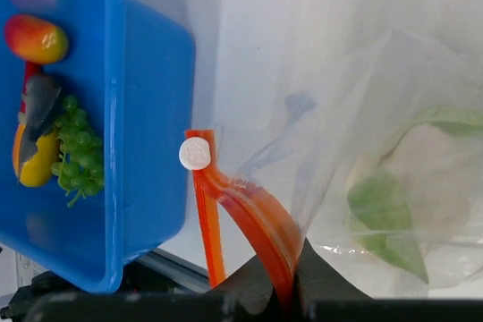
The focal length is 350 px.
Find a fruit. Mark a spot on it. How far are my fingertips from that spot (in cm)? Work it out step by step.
Where the fingertips would meet: pixel (279, 235), depth ≈ 14.9 cm
Fruit: pixel (35, 39), depth ≈ 47.0 cm
Ahead = object depth - fingertip depth = 47.0 - 14.9 = 32.1 cm
Right of the fingertips ≈ -32.5 cm
Down from the fingertips ≈ -22.1 cm
Total distance = √(ahead² + right² + down²) = √(32.1² + (-32.5)² + (-22.1)²) = 50.7 cm
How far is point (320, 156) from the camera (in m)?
0.367
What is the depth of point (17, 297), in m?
0.416
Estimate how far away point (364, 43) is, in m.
0.333
